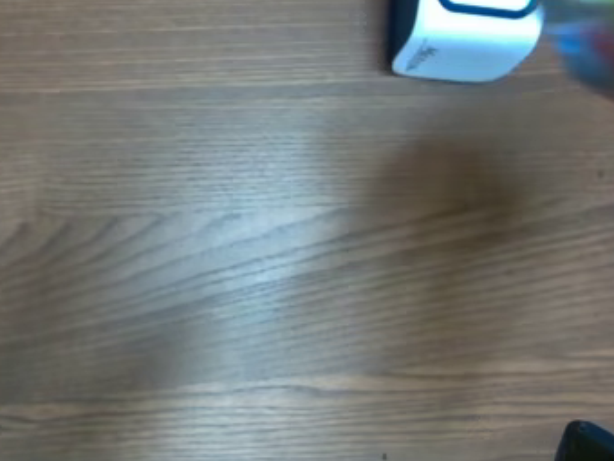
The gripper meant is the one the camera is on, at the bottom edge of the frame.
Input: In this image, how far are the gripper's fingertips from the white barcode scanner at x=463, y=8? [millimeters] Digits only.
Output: 374
